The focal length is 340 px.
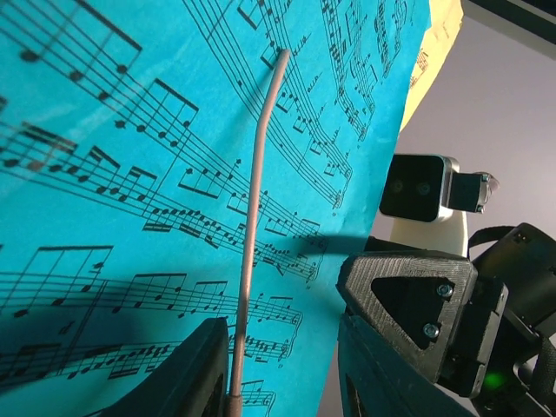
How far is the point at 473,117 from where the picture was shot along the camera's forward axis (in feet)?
2.307

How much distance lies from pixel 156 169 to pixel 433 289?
0.475 feet

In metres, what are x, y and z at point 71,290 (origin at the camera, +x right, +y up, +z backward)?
(-0.044, -0.016, -0.070)

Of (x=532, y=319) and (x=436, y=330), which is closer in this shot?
(x=436, y=330)

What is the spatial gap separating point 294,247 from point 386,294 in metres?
0.066

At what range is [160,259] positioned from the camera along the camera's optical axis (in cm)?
8.4

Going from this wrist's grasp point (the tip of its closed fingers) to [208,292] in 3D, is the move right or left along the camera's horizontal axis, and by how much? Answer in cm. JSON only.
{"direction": "left", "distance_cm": 2.3}

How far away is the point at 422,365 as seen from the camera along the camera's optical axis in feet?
0.511

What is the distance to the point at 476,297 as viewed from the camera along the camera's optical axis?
17.9cm

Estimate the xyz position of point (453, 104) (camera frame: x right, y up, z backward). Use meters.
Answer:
(0.365, 0.226, -0.715)

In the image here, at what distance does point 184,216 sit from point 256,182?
2.2 centimetres

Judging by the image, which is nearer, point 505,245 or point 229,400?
point 229,400

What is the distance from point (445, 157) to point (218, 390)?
0.178 metres

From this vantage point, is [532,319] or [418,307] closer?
[418,307]

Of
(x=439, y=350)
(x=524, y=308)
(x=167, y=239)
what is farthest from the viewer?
(x=524, y=308)

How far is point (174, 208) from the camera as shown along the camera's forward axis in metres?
0.082

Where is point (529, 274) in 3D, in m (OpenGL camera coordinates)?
(0.164, -0.041, -0.223)

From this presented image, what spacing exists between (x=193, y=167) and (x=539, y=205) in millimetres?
789

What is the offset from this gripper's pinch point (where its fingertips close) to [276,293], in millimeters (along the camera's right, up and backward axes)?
(-3, 1, -47)

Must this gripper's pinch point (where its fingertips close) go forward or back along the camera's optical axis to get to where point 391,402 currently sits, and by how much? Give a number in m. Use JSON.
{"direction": "back", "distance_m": 0.041}

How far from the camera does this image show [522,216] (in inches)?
26.62

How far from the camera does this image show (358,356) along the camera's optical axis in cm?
7.3

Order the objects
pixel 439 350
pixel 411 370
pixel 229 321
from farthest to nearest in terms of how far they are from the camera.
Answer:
pixel 439 350 > pixel 229 321 > pixel 411 370

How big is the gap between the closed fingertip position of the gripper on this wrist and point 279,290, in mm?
48

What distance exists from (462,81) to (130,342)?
81.0 cm

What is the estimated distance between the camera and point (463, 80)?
708 millimetres

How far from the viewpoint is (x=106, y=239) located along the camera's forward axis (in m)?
0.070
